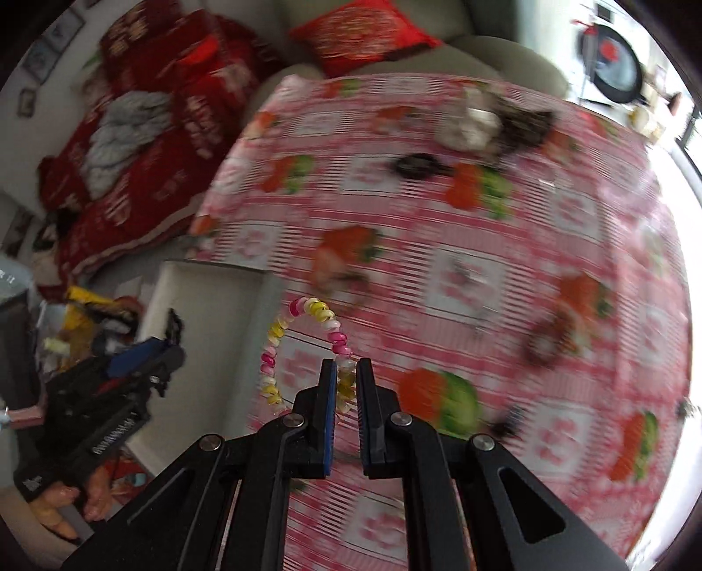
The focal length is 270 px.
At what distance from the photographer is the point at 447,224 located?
0.848 feet

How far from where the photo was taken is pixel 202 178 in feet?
3.047

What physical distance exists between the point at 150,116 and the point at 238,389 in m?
1.561

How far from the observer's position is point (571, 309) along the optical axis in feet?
0.628

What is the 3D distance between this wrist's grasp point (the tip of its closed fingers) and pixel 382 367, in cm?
11.3

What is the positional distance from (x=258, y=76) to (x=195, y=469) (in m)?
1.430

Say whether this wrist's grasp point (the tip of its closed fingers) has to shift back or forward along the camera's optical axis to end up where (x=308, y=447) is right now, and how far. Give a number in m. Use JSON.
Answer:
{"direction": "back", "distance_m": 0.060}

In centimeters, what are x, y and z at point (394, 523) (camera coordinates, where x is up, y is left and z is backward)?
(-20.3, -4.6, -18.1)

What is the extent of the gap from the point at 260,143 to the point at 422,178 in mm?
309

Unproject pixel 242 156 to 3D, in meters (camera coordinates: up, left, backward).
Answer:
(0.253, 0.179, -0.406)

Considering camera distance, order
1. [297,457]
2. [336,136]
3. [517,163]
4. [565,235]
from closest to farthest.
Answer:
[297,457]
[565,235]
[517,163]
[336,136]

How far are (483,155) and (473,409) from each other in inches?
11.29

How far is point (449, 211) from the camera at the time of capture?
263mm

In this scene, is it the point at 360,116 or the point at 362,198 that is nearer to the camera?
the point at 362,198

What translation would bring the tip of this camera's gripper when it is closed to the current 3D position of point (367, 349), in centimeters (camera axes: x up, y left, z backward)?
(-0.9, -2.0, -11.4)

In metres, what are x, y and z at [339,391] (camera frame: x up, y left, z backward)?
(-0.044, 0.002, -0.126)

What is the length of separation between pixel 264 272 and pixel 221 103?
0.814 metres

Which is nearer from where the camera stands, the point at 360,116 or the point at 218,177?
the point at 360,116

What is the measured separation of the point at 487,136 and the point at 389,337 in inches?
11.01

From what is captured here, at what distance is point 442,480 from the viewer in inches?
1.90

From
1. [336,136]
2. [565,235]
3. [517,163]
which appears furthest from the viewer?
[336,136]

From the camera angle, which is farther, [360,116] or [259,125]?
[259,125]

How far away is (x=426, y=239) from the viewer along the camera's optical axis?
0.854 ft

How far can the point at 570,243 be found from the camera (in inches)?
8.19

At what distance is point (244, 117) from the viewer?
632 mm

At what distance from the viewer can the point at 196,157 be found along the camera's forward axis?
832 mm

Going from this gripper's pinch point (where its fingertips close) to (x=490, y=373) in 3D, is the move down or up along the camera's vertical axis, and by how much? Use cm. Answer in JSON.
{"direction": "down", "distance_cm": 2.7}
